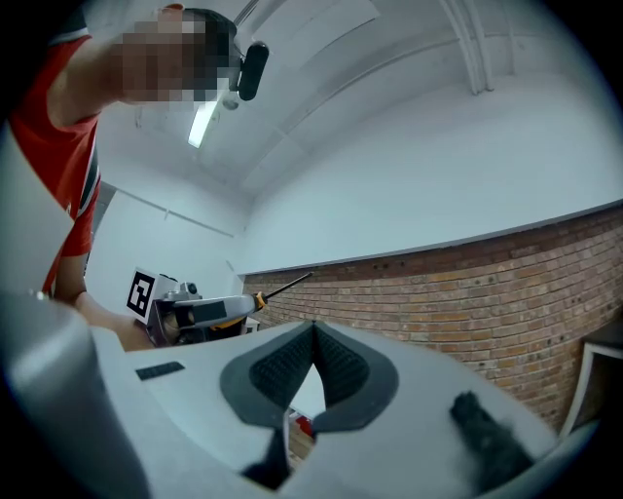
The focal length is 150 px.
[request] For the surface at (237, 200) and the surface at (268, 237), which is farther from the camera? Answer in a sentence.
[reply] Checking the surface at (237, 200) against the surface at (268, 237), the farther from the camera turns out to be the surface at (237, 200).
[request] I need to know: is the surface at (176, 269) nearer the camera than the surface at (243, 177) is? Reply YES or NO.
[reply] YES.
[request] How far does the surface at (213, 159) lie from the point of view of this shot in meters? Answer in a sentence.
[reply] Seen from the camera, the surface at (213, 159) lies at a depth of 2.16 m.
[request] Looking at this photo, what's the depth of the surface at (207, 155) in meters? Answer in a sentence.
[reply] In camera coordinates, the surface at (207, 155) has a depth of 2.06 m.
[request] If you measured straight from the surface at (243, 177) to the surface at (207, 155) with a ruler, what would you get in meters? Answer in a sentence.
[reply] The estimated distance from the surface at (207, 155) to the surface at (243, 177) is 0.81 m.
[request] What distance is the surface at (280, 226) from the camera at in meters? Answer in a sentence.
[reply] The surface at (280, 226) has a depth from the camera of 1.89 m.
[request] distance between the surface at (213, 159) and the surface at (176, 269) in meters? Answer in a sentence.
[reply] The distance from the surface at (213, 159) to the surface at (176, 269) is 2.03 m.
